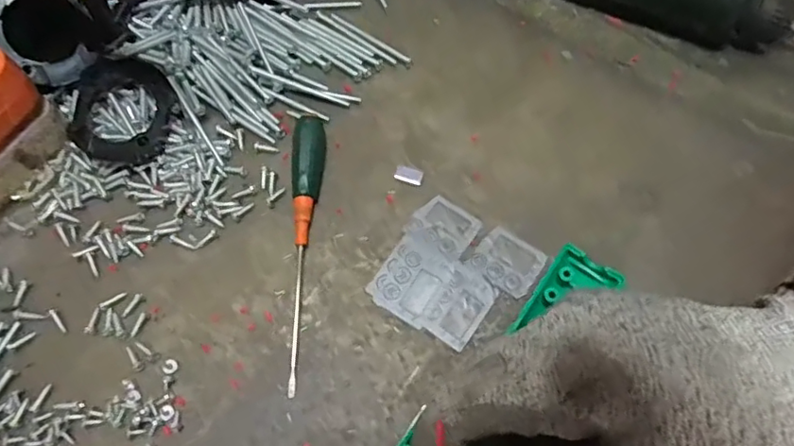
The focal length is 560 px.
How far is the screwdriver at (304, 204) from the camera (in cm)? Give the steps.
Edges: (299, 118), (294, 397)
Actual span across the view ≈ 14.5 cm
Apparent span = √((299 − 294)² + (397 − 118)²) = 279 px
Depth = focal length × actual span ÷ apparent span = 560 × 14.5 ÷ 279 = 29.1 cm
